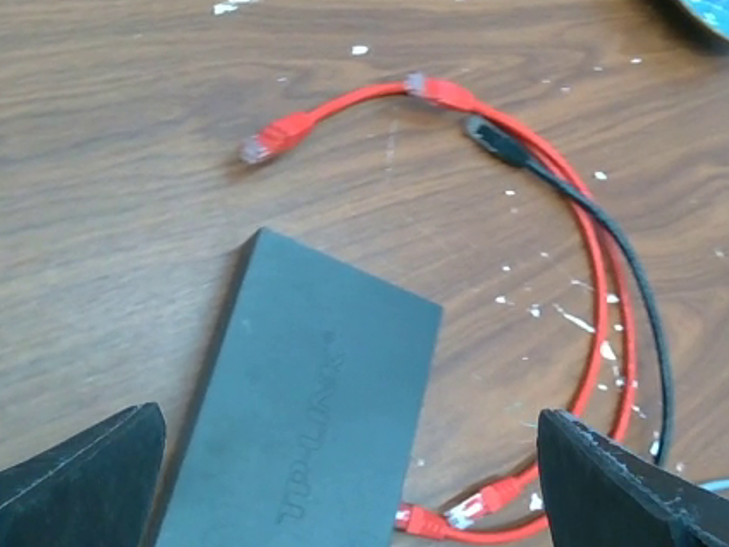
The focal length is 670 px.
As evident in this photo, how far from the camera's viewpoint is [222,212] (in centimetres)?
31.9

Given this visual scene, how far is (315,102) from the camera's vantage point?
357mm

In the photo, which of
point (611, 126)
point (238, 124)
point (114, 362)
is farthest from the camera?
point (611, 126)

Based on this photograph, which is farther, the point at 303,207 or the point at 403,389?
the point at 303,207

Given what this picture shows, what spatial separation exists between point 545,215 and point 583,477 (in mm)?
317

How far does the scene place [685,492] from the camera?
0.092 m

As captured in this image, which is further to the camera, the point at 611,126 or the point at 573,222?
the point at 611,126

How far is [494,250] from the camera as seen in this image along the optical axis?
1.272ft

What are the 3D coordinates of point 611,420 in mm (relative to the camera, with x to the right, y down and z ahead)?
(150, 90, 399)

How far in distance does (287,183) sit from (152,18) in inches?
3.91

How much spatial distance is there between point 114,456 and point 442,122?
31.0cm

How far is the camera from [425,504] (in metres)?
0.330

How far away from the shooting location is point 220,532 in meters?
0.260

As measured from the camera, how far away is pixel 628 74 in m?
0.482

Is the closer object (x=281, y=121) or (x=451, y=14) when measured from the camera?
(x=281, y=121)

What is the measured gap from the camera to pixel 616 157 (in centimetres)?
45.6

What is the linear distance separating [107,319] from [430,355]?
0.147 metres

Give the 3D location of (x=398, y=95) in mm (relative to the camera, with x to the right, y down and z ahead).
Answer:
(19, -100, 382)

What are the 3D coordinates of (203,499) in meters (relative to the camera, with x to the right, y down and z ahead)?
(-0.063, 0.089, 0.260)

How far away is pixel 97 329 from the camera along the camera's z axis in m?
0.281

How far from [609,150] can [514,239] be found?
115 mm

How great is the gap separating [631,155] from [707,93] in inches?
4.66

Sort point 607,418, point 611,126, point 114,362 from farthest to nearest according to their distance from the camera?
1. point 611,126
2. point 607,418
3. point 114,362
